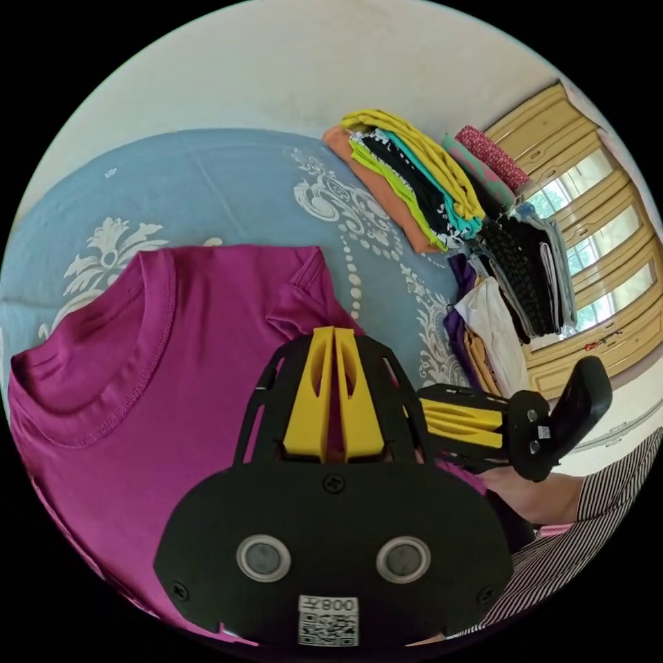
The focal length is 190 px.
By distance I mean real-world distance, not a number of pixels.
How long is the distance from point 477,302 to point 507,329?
0.217 m

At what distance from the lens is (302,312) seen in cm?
19.4

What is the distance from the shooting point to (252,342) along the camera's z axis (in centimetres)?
16.7

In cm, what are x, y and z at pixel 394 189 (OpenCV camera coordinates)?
(13.7, -34.2, 35.7)

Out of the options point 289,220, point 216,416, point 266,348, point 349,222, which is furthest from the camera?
point 349,222

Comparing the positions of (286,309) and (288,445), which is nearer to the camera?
(288,445)

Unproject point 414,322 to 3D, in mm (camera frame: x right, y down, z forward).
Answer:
(132, -26, 307)

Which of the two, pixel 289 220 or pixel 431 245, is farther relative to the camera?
pixel 431 245

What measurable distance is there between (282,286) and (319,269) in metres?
0.052

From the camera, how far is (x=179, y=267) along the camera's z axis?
0.453 ft

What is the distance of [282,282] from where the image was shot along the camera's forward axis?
19.8 centimetres

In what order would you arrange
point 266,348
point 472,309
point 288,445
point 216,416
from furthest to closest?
1. point 472,309
2. point 266,348
3. point 216,416
4. point 288,445

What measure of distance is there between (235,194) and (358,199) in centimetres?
27.2

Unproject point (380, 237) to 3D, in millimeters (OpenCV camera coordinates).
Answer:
(89, -200, 348)

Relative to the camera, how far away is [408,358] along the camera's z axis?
27.0 centimetres

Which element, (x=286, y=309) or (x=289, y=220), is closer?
(x=286, y=309)

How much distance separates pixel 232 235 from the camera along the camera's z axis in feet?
0.636

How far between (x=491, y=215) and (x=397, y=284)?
0.768m

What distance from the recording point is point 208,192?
0.189 m

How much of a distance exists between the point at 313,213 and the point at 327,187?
0.120 metres

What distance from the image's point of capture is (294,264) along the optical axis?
0.209 meters

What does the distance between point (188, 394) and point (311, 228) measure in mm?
260

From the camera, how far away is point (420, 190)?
337 mm
